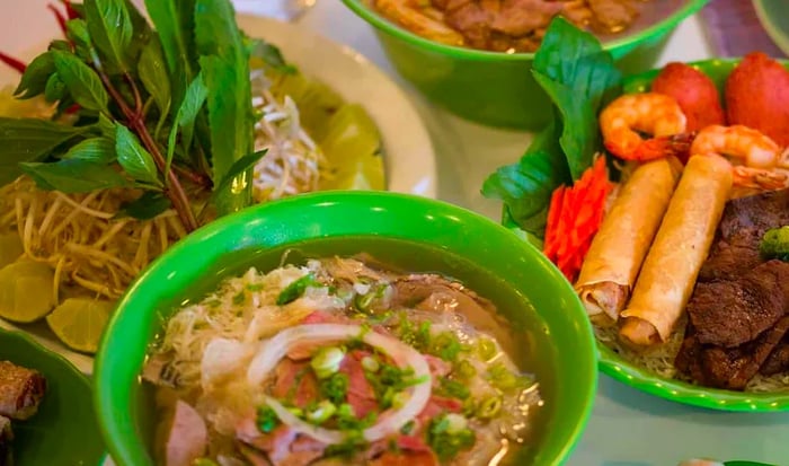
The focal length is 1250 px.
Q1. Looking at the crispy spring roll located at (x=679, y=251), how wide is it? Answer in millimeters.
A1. About 27 millimeters, judging by the image.

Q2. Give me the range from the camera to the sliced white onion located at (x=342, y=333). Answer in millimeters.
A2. I'd say 522 millimeters.

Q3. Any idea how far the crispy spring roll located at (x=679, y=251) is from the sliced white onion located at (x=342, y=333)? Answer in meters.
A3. Looks like 0.233 meters.

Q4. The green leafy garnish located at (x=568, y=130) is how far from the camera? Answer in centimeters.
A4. Estimated at 71.7 centimeters.

